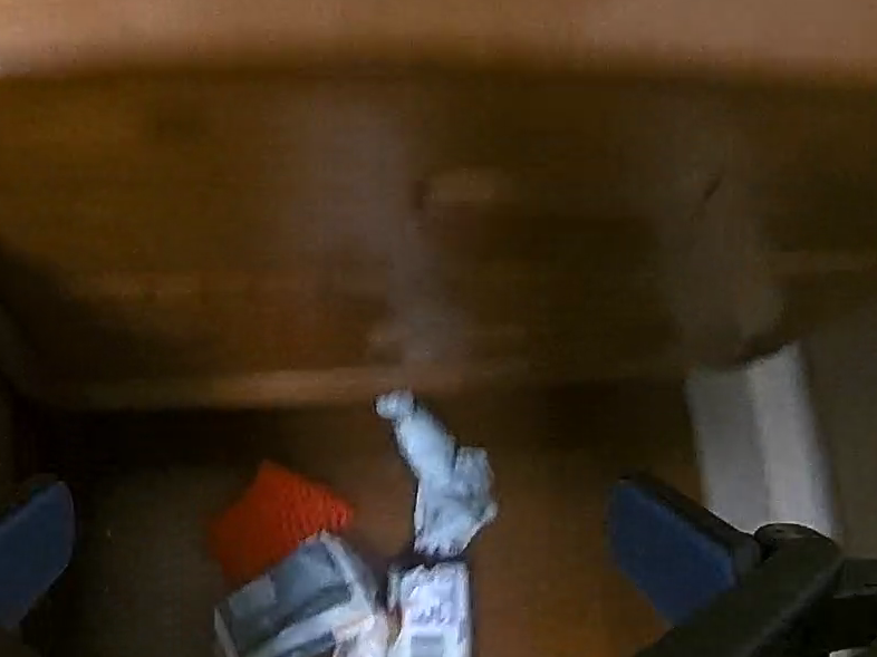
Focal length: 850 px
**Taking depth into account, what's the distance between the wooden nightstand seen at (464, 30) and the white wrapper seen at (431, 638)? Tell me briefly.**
About 18.2 inches apart.

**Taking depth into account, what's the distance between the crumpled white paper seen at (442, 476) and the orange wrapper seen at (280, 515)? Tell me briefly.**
About 4.7 inches apart.

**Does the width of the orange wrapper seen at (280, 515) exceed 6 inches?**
No.

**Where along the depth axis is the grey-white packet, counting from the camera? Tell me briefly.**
20.7 inches.

